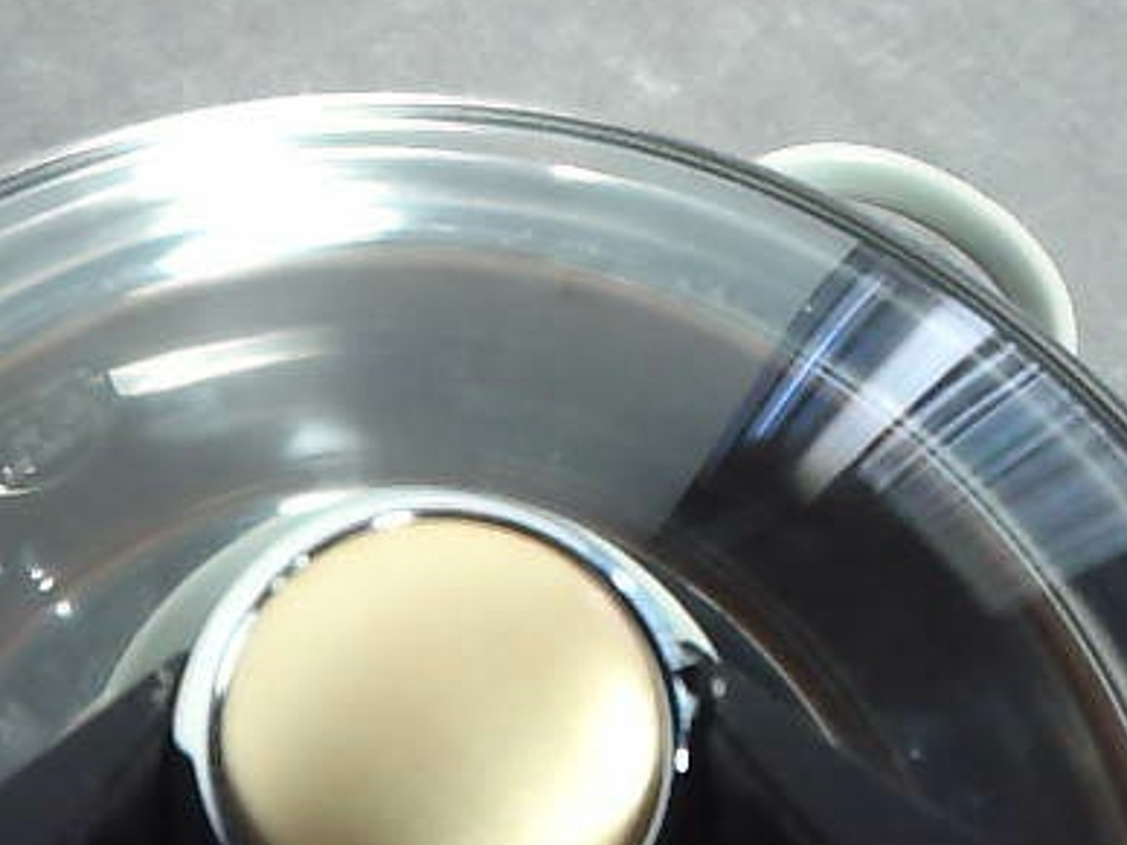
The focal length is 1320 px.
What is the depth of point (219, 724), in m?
0.107
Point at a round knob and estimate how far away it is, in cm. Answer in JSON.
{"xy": [445, 741], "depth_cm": 10.6}
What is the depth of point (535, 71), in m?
0.409
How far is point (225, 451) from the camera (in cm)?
18.8
